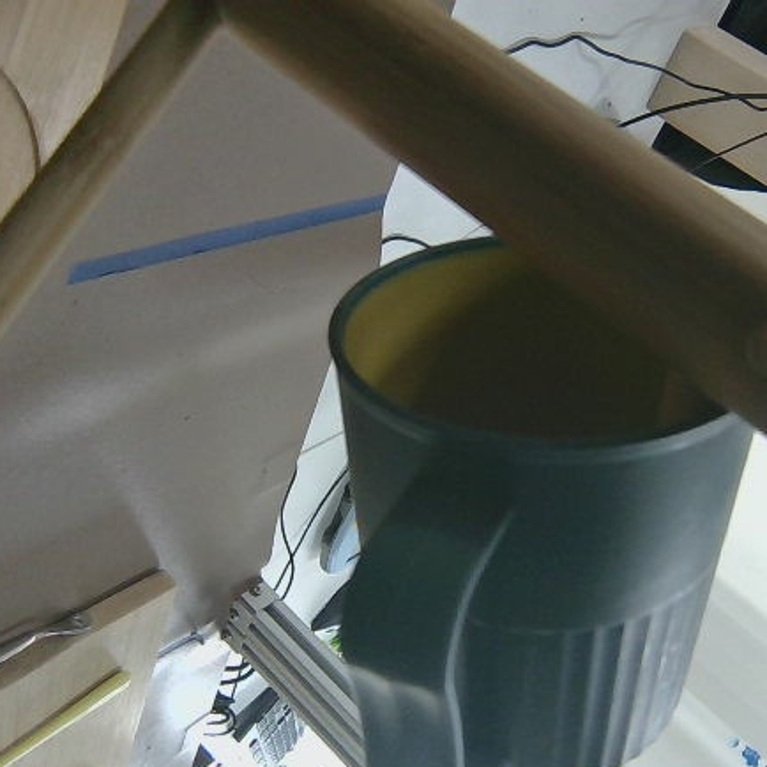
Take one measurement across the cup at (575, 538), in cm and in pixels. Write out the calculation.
Actual size ≈ 6.3 cm
Endpoints: (360, 547), (726, 532)
Size in pixels = √((726 − 360)² + (547 − 532)²) = 366 px
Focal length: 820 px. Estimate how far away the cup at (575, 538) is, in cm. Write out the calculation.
Distance from the camera = focal length × actual size ÷ size in pixels = 820 × 6.3 ÷ 366 = 14.1 cm
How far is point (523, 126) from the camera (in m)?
0.13
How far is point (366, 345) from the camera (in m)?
0.15
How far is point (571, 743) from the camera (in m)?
0.15
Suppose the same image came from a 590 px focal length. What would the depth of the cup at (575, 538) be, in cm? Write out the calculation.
Distance from the camera = focal length × actual size ÷ size in pixels = 590 × 6.3 ÷ 366 = 10.2 cm
